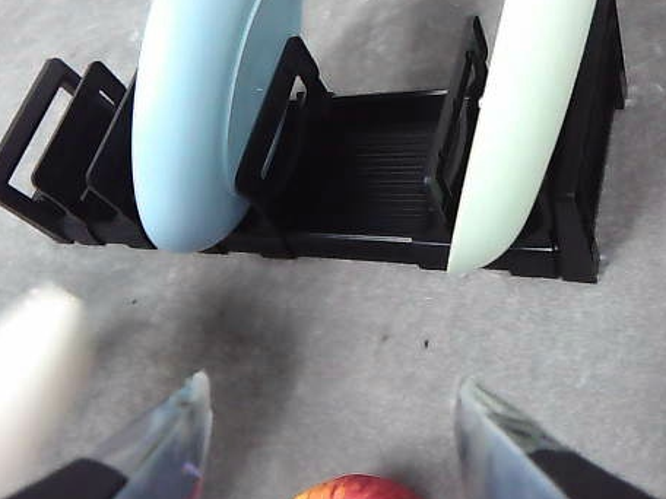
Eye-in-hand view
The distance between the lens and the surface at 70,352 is 45.7 cm.
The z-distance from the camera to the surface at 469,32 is 34.6 cm.
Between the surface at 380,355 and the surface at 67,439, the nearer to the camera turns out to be the surface at 380,355.
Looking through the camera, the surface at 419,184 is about 39.4 cm away.
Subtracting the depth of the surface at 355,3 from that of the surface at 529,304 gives -17.6 cm.
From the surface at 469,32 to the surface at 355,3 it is 18.8 cm.
